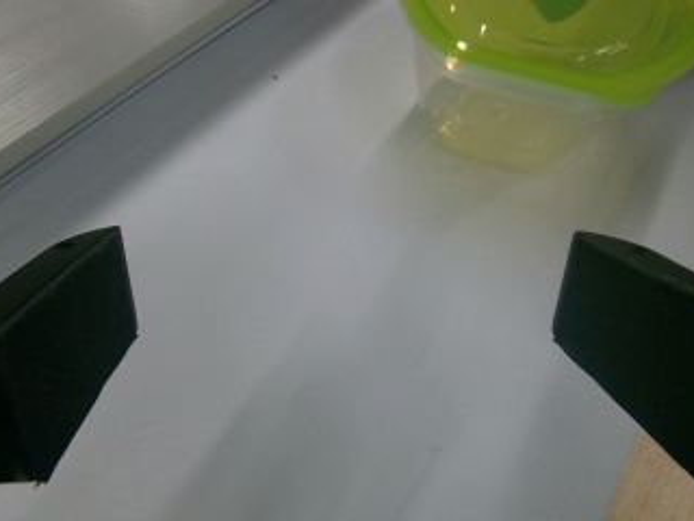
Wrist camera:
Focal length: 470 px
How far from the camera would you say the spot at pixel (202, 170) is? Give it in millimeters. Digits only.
195
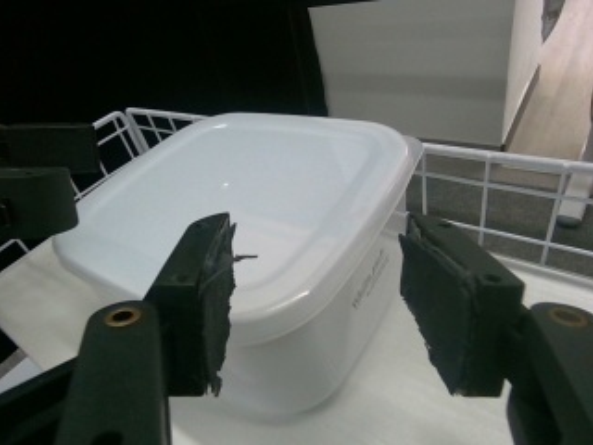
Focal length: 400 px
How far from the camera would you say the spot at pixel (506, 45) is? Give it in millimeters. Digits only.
1328
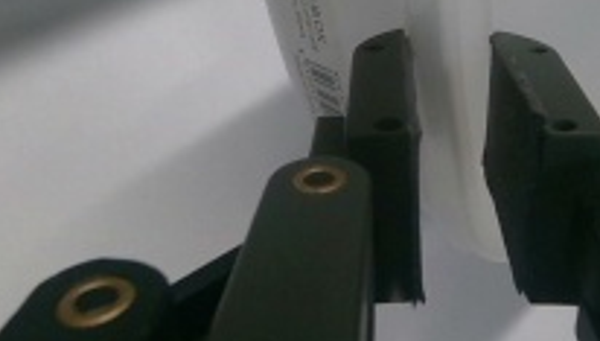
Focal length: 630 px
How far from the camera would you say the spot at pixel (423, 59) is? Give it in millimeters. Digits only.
107
